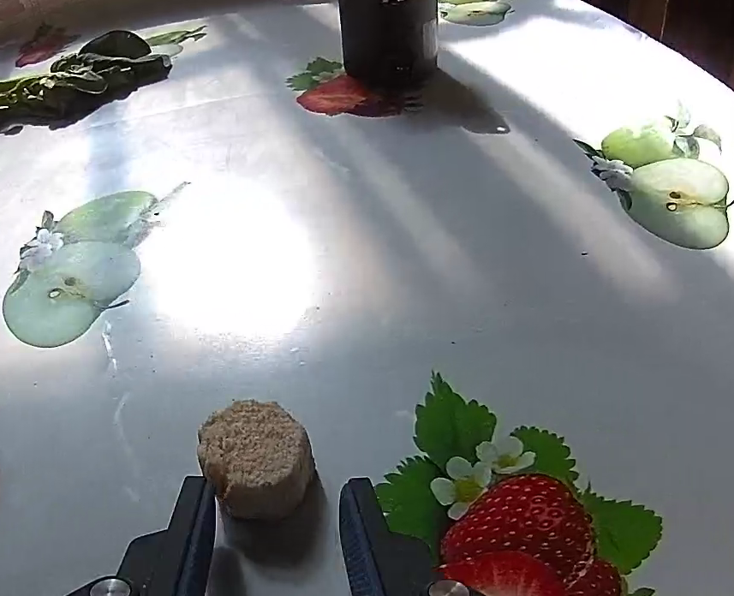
what is distance of the point at x=168, y=110 to the camera
Round it. Answer: 11 in
From the camera, how far is the point at x=43, y=398? Round it. Answer: 6 in
Give the depth of the point at x=139, y=565 relative to the camera. Round it. Answer: 3 in
farther from camera: the point at x=115, y=469 than the point at x=93, y=301? Answer: no
i need the depth for the point at x=260, y=312
Round it. Answer: 7 in
Is the point at x=156, y=330 in excess of 3.1 in from the lens? Answer: yes
What is the distance between the point at x=156, y=330 and the point at x=168, y=110, measured point to point? Round it. Answer: 7 in
